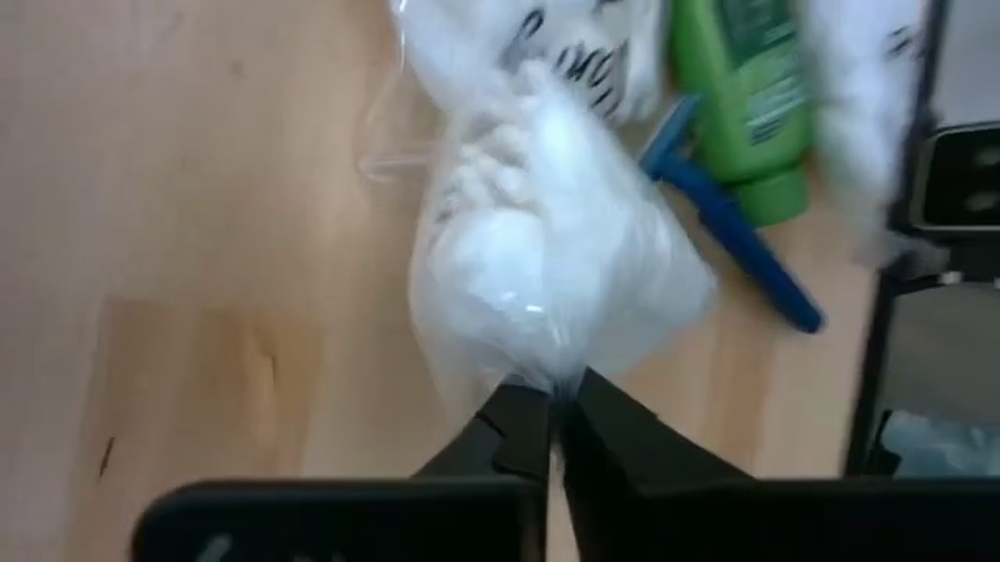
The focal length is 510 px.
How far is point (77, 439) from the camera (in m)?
0.101
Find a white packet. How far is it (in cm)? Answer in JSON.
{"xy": [560, 275], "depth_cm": 9.9}
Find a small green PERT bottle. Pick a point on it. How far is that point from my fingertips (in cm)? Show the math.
Where the fingertips would meet: pixel (551, 373), depth ≈ 11.0 cm
Small green PERT bottle: pixel (735, 47), depth ≈ 14.2 cm
Forward = object depth − fingertip depth = 14.2 − 11.0 = 3.2 cm
Right of the fingertips ≈ 5.5 cm
Down from the fingertips ≈ -8.6 cm
Total distance = √(forward² + right² + down²) = √(3.2² + 5.5² + (-8.6)²) = 10.7 cm
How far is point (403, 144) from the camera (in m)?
0.126
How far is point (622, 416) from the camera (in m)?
0.075
